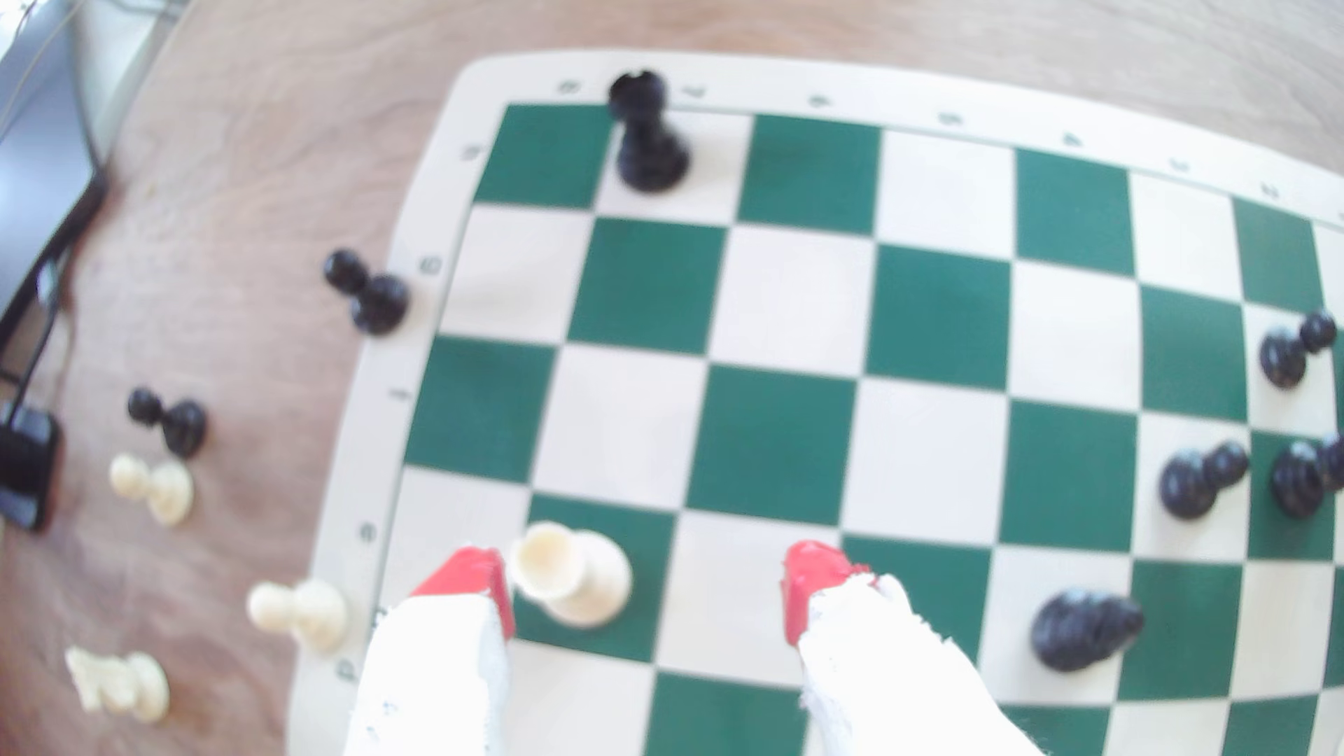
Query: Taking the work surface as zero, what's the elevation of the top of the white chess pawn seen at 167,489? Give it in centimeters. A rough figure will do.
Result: Its top is 3 cm up.
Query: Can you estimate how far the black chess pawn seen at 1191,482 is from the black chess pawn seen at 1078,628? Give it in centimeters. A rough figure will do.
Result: About 5 cm apart.
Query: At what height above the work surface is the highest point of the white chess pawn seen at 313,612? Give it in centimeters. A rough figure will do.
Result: Its top is 3 cm up.
